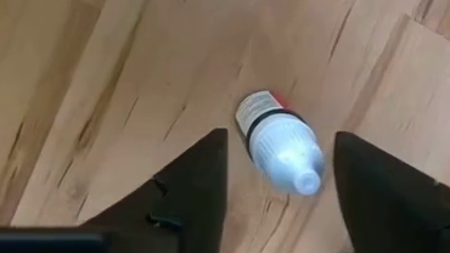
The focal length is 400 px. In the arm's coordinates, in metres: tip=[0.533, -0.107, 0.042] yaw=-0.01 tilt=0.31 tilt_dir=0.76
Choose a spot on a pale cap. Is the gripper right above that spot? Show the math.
Pale cap: at (279, 152)
Going straight down, the gripper lands at: (288, 151)
Error right in the image ≈ -0.007 m
Error up in the image ≈ 0.004 m
Image right, in the arm's axes = (cos(yaw), sin(yaw)) = (cos(-0.01), sin(-0.01)) = (1.000, -0.010)
Image up, in the arm's axes = (-sin(yaw), cos(yaw)) = (0.010, 1.000)
Move = error right × image right + error up × image up = -0.007 × (1.000, -0.010) + 0.004 × (0.010, 1.000) = (-0.007, 0.004) m
Goal = tip + move = (0.533, -0.107) + (-0.007, 0.004) = (0.526, -0.103) m
Distance to move = √((-0.007)² + 0.004²) = 0.008 m
Lined up (within 0.02 m)? 0.008 < 0.02, so yes
